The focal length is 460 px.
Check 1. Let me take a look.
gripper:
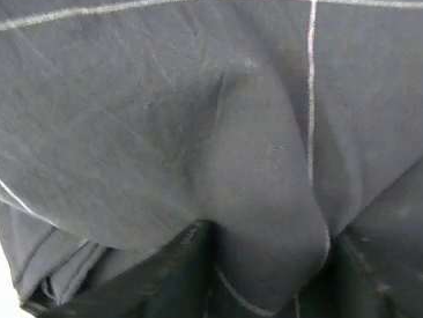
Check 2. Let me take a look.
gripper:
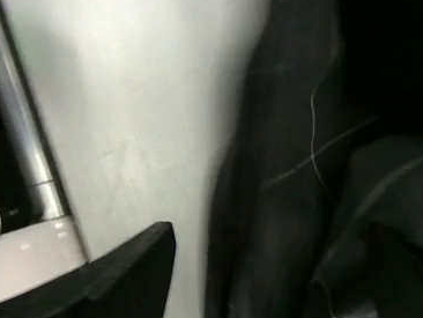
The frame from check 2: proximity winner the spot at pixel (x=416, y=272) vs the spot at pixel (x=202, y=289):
The spot at pixel (x=416, y=272)
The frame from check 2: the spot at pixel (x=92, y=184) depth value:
11 inches
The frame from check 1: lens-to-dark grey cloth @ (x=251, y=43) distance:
5 inches
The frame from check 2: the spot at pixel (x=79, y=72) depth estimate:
10 inches
